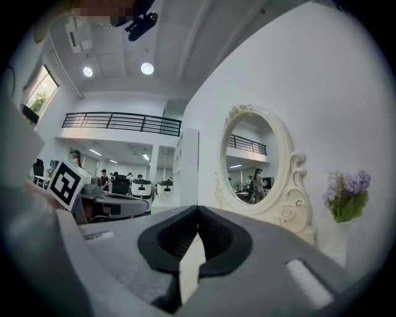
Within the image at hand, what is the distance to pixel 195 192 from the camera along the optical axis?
1232 mm

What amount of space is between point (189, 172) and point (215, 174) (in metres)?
0.568

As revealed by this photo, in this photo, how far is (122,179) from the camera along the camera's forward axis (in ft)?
6.760

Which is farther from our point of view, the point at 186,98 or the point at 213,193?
the point at 186,98

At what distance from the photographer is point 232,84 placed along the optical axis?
0.714 metres

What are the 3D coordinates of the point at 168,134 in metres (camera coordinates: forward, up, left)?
(3.563, 0.949, 1.197)

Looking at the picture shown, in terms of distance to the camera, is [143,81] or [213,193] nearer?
[213,193]

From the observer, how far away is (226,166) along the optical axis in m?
0.733

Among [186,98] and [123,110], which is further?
[186,98]

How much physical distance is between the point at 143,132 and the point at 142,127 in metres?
0.268

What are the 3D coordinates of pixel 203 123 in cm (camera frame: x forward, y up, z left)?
(132.9, 51.7, -7.8)

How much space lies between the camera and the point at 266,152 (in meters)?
0.418

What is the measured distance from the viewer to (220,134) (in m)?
0.860

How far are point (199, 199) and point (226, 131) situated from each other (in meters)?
0.873

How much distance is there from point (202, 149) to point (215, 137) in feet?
1.113

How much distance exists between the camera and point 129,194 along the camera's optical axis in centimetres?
204.3

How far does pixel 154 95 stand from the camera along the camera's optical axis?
3.962 metres
